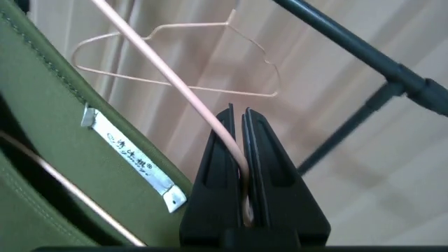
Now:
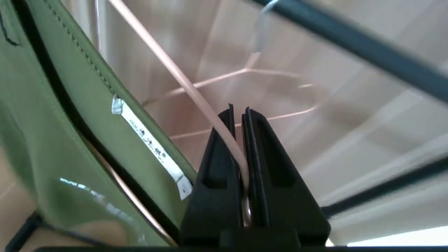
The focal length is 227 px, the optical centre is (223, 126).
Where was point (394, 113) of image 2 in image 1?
[356, 138]
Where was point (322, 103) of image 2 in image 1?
[296, 122]
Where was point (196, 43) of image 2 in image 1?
[201, 55]
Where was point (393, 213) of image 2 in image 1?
out of view
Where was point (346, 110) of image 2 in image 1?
[316, 131]
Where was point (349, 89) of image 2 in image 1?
[318, 109]
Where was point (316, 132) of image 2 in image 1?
[291, 153]
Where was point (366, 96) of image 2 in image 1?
[332, 118]
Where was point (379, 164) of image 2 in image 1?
[348, 197]
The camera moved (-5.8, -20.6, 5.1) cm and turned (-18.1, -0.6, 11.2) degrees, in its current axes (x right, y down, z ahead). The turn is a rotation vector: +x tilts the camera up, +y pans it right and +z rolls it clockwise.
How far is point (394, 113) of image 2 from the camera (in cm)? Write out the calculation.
In image 1: (356, 138)
Lens distortion: small
Corrected for the turn = (356, 138) rotated by (18.1, 0.6, -11.2) degrees = (359, 37)
Disparity in y = 37 - 113 = -76 px
Pixels from centre = 37 - 126 = -89 px
Depth = (focal length * move down - pixels from centre * move ahead) / disparity = (227 * (-20.6) - (-89) * 5.1) / (-76) = (-4676.2 - (-453.9)) / (-76) = -4222.3 / (-76) = 55.6 cm
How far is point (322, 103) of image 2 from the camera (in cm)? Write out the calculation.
In image 1: (296, 122)
Lens distortion: small
Corrected for the turn = (296, 122) rotated by (18.1, 0.6, -11.2) degrees = (294, 32)
Disparity in y = 32 - 103 = -71 px
Pixels from centre = 32 - 126 = -94 px
Depth = (focal length * move down - pixels from centre * move ahead) / disparity = (227 * (-20.6) - (-94) * 5.1) / (-71) = (-4676.2 - (-479.4)) / (-71) = -4196.8 / (-71) = 59.1 cm
